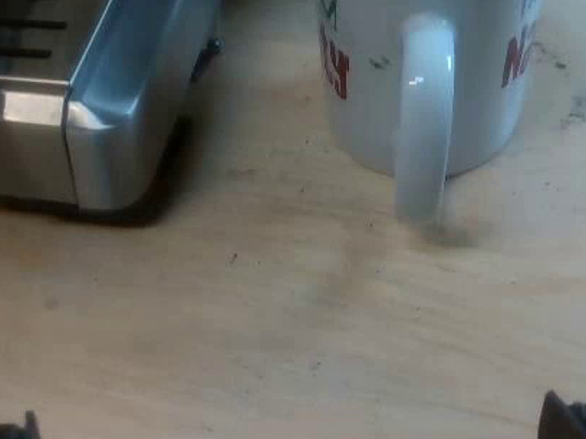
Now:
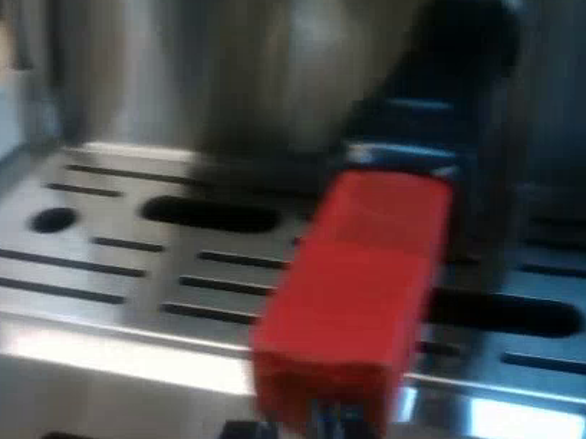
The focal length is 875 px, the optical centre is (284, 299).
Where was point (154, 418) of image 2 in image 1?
out of view
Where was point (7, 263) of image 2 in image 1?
out of view
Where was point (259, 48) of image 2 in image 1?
out of view
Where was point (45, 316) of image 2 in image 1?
out of view
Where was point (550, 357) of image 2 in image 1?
out of view
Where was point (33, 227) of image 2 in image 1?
out of view
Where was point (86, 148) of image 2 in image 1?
out of view
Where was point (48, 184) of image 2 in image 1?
out of view
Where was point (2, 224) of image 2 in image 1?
out of view
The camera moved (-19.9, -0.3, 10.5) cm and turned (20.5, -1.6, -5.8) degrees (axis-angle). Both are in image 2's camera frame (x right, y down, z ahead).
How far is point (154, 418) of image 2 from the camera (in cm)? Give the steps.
In image 1: out of view, so can't triangulate
Estimated depth ≈ 26.9 cm
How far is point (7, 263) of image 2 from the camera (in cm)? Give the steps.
In image 1: out of view, so can't triangulate
Estimated depth ≈ 30.9 cm
